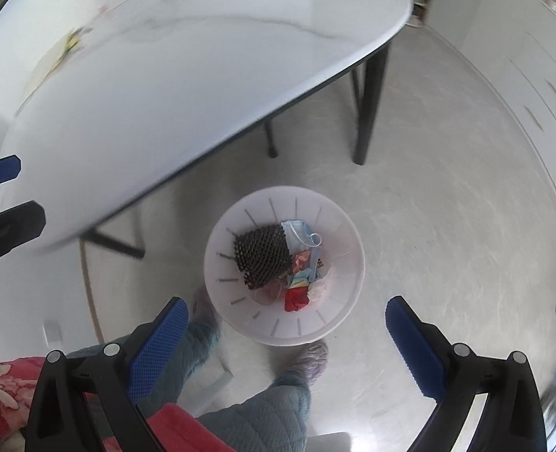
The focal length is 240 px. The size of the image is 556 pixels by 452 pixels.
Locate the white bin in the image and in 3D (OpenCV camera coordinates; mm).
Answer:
[338,306], at (104, 141, 394)

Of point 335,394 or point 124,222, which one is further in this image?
point 124,222

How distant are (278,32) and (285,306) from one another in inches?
19.66

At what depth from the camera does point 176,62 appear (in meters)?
0.222

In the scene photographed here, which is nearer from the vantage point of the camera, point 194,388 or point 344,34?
point 344,34

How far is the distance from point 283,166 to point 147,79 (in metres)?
0.789

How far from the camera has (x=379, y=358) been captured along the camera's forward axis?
770mm

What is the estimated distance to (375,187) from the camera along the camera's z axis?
92.6 centimetres

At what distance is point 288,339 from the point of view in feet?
1.174

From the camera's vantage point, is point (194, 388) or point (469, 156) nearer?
point (194, 388)

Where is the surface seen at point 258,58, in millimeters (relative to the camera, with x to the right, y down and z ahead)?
(-22, -173, 204)

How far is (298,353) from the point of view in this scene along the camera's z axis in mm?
788

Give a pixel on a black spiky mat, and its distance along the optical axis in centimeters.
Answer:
(263,256), 45.0 centimeters

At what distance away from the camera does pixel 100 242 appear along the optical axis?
0.719 m

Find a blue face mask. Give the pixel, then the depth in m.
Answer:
(301, 234), 0.499 m

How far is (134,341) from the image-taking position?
68 mm

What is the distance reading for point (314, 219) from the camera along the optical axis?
0.460m

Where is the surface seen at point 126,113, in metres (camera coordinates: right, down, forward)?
(-0.172, -0.128, 0.210)

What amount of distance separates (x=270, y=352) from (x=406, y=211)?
774 millimetres

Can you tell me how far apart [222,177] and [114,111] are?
0.793 meters
